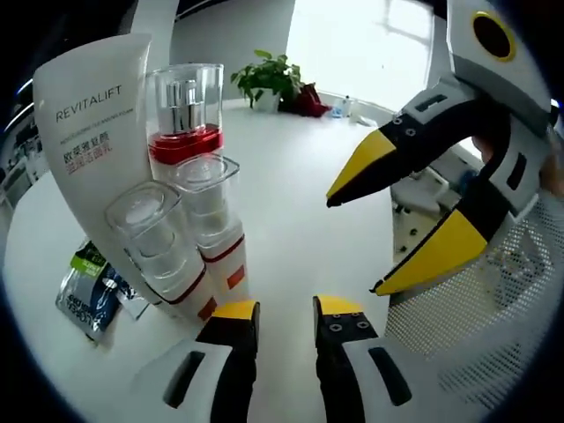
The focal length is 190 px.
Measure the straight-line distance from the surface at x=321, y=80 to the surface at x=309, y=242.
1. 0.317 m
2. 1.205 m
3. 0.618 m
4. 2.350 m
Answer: 4.
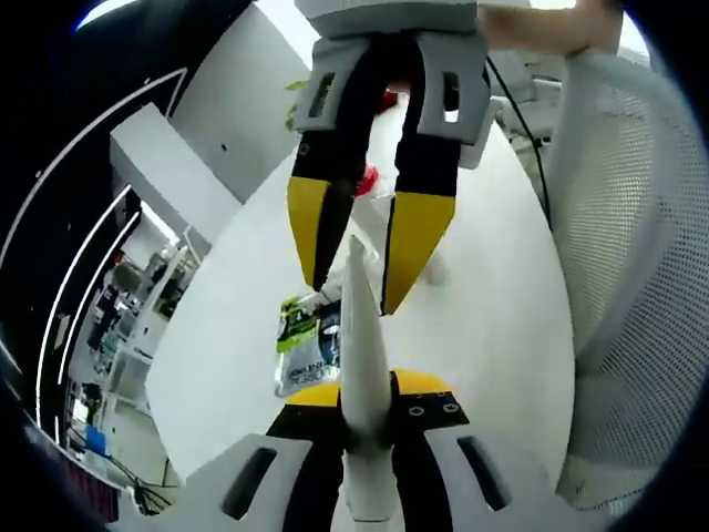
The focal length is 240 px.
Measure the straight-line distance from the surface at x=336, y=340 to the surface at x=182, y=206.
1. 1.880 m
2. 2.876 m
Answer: 2.
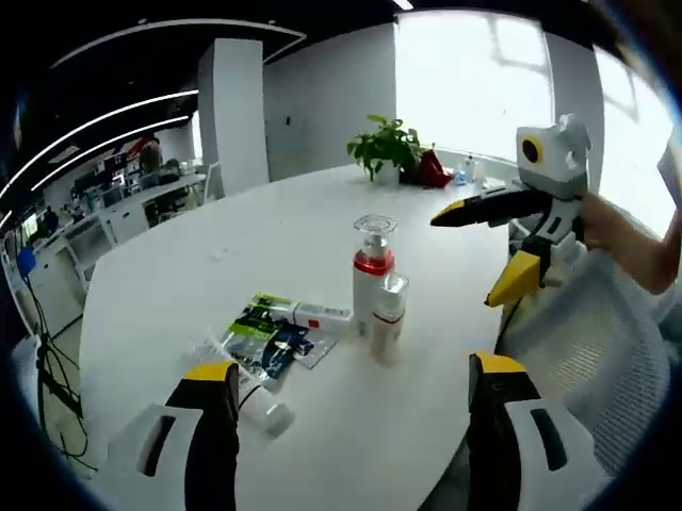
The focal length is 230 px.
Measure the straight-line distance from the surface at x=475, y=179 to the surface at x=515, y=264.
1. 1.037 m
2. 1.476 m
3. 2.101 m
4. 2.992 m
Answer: 2.
